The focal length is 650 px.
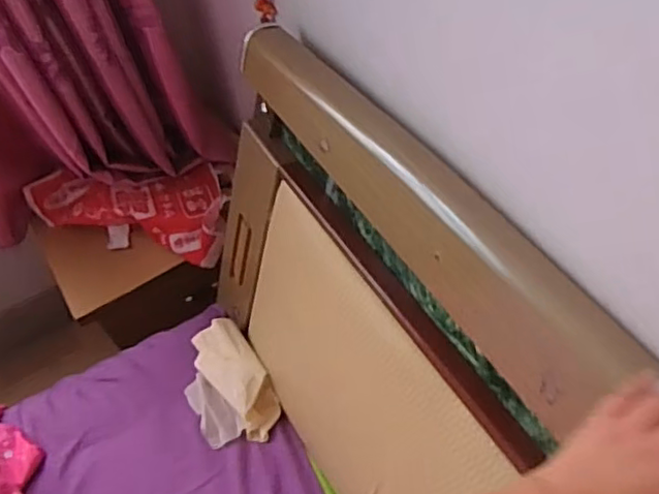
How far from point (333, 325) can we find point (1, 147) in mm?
797

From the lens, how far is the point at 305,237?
83.8 centimetres

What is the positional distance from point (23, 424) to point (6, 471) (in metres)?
0.114

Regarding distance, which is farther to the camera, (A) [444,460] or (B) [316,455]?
(B) [316,455]

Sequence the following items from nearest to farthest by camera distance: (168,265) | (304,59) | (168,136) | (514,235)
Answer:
(514,235), (304,59), (168,136), (168,265)

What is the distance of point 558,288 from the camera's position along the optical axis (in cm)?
55.3

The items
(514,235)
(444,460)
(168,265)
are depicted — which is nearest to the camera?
(514,235)

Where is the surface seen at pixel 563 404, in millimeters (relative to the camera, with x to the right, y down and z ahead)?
(197, 133, 550)

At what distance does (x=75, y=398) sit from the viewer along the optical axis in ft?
3.491

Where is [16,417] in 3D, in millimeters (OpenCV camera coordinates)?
(-529, 287, 1103)

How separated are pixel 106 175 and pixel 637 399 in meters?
1.033

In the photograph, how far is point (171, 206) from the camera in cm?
125.2

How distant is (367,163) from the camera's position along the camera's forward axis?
68.9 centimetres

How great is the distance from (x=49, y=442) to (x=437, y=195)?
78.7 cm

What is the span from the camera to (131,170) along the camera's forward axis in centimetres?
127.8

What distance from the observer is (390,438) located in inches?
30.84

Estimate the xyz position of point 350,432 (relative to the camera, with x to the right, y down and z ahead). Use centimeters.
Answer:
(2.8, 24.7, 87.1)

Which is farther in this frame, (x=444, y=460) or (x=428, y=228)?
(x=444, y=460)

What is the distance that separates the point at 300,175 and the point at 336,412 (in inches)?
12.93

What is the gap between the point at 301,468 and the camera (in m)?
0.982

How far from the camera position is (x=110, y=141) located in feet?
4.004

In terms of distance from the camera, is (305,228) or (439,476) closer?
(439,476)

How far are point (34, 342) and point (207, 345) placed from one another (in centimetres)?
103.2
